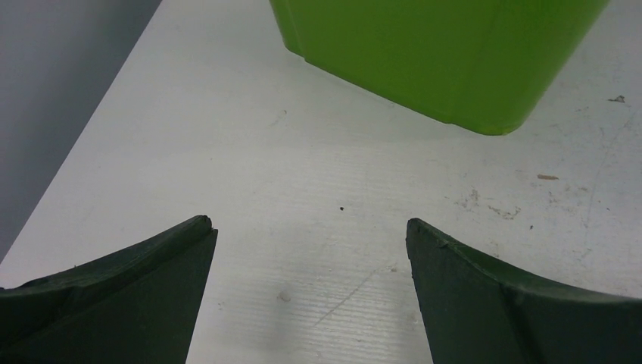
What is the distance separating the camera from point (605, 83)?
0.251 meters

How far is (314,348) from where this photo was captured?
0.624ft

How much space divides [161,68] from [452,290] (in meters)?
0.349

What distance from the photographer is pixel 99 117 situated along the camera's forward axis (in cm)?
31.4

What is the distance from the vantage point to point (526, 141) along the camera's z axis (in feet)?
0.775

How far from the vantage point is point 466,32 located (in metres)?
0.183

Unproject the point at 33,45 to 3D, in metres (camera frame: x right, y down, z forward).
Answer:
(-0.264, -0.130, 0.300)

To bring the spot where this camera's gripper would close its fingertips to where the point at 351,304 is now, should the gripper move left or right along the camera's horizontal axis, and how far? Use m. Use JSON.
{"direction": "right", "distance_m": 0.025}

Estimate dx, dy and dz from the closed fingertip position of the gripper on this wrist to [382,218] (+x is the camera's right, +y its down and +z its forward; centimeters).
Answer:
(4.8, 0.5, 7.4)

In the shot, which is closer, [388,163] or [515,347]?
[515,347]

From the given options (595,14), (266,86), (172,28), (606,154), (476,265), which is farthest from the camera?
(172,28)

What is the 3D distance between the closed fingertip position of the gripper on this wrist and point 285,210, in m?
0.089

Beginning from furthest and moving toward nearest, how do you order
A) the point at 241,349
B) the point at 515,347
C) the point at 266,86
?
1. the point at 266,86
2. the point at 241,349
3. the point at 515,347

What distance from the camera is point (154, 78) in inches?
12.97

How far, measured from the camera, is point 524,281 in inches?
3.03

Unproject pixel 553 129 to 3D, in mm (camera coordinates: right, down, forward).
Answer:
(172, -42, 238)

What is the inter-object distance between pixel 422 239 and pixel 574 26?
13.5cm

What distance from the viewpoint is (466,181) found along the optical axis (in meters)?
0.227

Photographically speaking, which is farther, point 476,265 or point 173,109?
point 173,109

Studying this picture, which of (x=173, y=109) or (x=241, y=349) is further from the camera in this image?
(x=173, y=109)

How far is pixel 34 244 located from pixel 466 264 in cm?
31.1

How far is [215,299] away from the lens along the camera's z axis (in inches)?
8.36

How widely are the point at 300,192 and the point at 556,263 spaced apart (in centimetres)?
16.8

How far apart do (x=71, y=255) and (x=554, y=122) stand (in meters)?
0.375

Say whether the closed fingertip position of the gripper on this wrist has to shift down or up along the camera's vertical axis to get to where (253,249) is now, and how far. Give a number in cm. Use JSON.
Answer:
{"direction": "down", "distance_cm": 2.7}

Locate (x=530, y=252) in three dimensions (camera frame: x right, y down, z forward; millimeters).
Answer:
(129, 41, 199)

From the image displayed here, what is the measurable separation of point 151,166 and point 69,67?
167 millimetres
